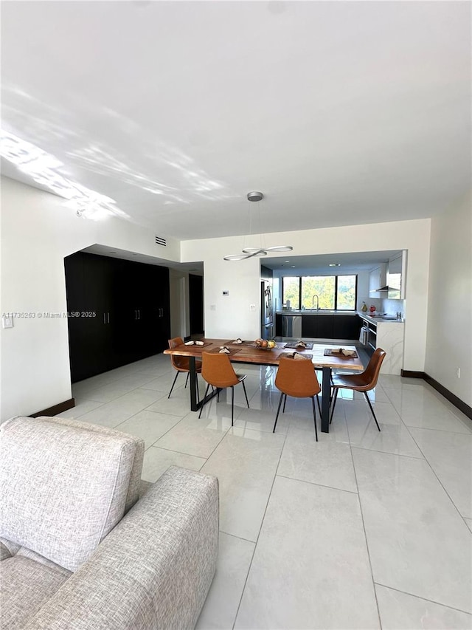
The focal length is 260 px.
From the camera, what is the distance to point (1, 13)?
1.13 metres

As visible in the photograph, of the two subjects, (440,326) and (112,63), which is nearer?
(112,63)

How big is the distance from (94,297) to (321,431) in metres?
4.20

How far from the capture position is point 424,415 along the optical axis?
3.09 meters

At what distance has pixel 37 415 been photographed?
9.86ft

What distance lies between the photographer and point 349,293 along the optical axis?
8.44 m

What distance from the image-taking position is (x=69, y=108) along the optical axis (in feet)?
5.56

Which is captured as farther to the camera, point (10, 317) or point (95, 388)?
point (95, 388)

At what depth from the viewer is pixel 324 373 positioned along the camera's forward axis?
2707 millimetres

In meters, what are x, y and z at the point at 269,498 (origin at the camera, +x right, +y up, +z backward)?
(0.24, -1.31, -1.85)

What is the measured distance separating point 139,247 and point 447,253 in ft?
15.6

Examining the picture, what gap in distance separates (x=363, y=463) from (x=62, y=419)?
2.29m

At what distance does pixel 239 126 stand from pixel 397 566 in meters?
2.88

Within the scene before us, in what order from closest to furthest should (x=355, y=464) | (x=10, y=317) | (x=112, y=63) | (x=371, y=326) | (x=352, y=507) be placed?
1. (x=112, y=63)
2. (x=352, y=507)
3. (x=355, y=464)
4. (x=10, y=317)
5. (x=371, y=326)

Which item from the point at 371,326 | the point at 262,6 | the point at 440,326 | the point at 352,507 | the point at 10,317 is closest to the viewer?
the point at 262,6

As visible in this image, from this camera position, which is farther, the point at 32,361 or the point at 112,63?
the point at 32,361

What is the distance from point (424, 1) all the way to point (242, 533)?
2.82 metres

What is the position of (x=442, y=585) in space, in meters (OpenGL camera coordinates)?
(1.03, -1.34, -1.30)

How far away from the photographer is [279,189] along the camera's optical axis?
301 centimetres

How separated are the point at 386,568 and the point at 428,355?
3.79 meters

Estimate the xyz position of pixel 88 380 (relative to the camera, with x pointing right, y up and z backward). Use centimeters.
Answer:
(-259, -115, -456)

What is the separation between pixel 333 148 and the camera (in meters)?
2.17

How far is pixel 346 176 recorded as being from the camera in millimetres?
2689
